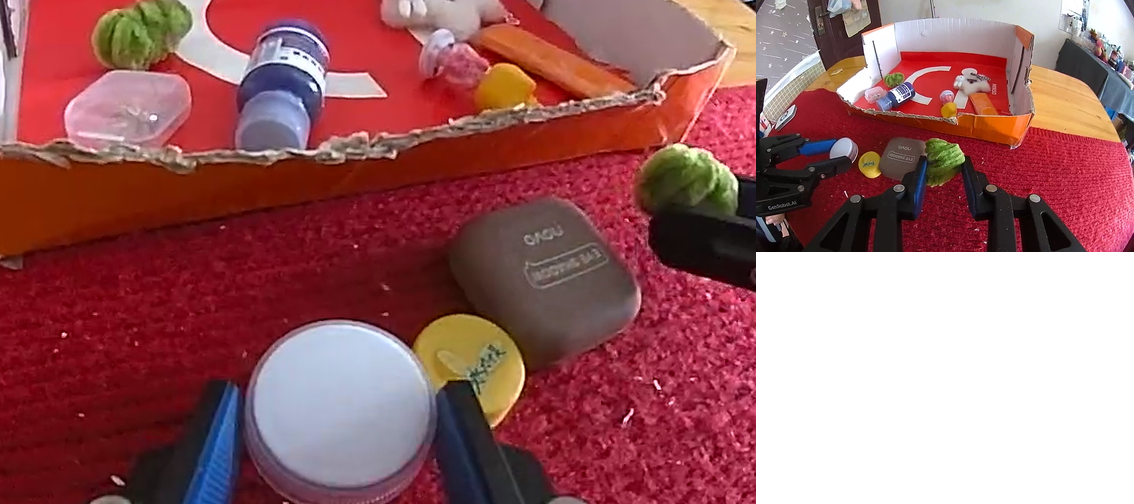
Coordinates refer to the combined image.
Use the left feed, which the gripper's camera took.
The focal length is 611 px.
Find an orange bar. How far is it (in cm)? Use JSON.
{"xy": [546, 61], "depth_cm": 23.8}
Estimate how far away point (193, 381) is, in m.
0.142
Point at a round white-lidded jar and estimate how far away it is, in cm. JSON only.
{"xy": [340, 449], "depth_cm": 11.1}
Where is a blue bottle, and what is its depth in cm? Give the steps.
Position in the image: (283, 81)
Edges: (240, 83), (324, 91)
Size in the image = sqrt((324 - 240)**2 + (91 - 83)**2) = 84 px
Real size ~ 2.6 cm
Depth = focal length * real size / size in the image = 611 * 2.6 / 84 = 18.9 cm
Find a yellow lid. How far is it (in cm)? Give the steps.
Position in the image: (472, 355)
Edges: (426, 326), (520, 395)
Size in the image = sqrt((520 - 426)**2 + (395 - 326)**2) = 117 px
Real size ~ 2.9 cm
Depth = focal length * real size / size in the image = 611 * 2.9 / 117 = 15.1 cm
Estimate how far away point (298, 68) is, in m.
0.179
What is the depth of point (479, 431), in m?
0.097
